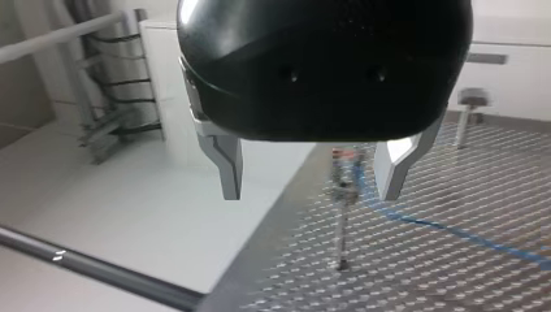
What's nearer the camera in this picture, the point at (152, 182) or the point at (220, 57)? point at (220, 57)
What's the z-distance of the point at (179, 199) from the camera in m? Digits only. 1.82
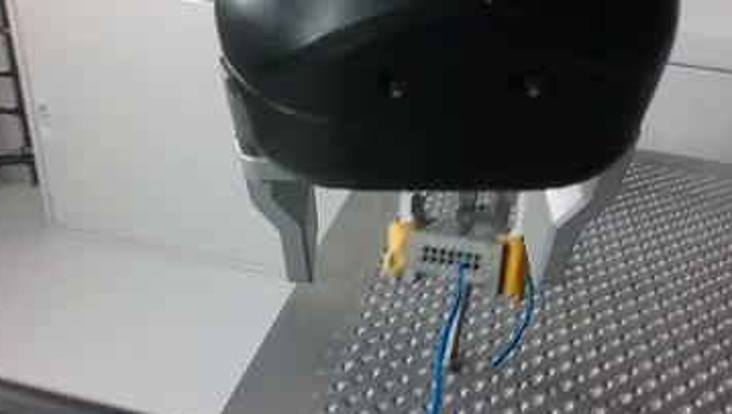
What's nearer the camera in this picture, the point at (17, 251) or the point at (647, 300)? point at (647, 300)
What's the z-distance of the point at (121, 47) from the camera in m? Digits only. 1.50
